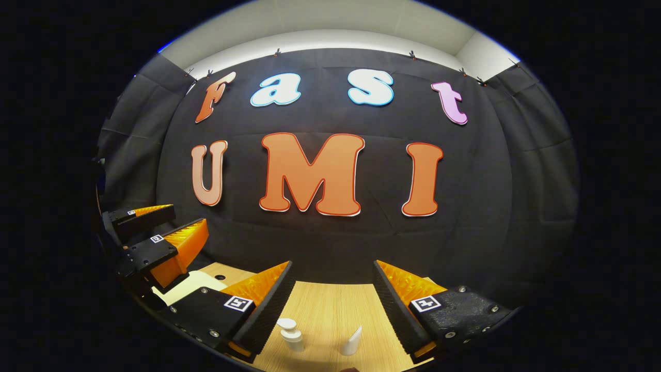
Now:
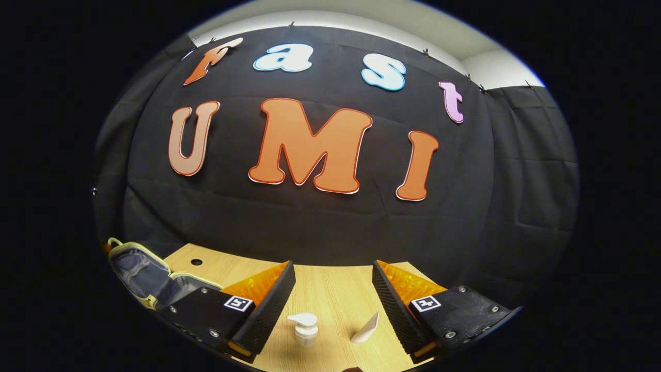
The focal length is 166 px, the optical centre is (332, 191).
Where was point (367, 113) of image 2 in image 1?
[359, 134]
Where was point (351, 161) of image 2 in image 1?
[349, 185]
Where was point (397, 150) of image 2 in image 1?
[396, 166]
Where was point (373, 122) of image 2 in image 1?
[365, 142]
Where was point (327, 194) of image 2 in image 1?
[330, 217]
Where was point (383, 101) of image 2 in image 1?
[374, 118]
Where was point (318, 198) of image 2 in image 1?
[323, 221]
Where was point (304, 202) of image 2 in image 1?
[311, 226]
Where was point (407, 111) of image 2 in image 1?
[401, 123]
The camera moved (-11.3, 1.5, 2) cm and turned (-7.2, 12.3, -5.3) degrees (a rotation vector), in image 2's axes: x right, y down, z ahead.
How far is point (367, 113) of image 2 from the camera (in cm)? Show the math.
Match in image 1: (359, 134)
Lens distortion: too large to triangulate
Depth by eye ≈ 48.6 cm
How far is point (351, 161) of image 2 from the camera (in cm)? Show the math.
Match in image 1: (349, 185)
Lens distortion: small
With the camera's turn undone = (349, 185) rotated by (7.2, -12.3, 5.3) degrees = (315, 164)
Shift in x = 315 - 351 = -36 px
Pixels from centre = 315 - 332 = -17 px
Depth = (focal length × move right - pixels from centre × move ahead) / shift = (166 × (-11.3) - (-17) × 2) / (-36) = (-1875.8 - (-34)) / (-36) = -1841.8 / (-36) = 51.2 cm
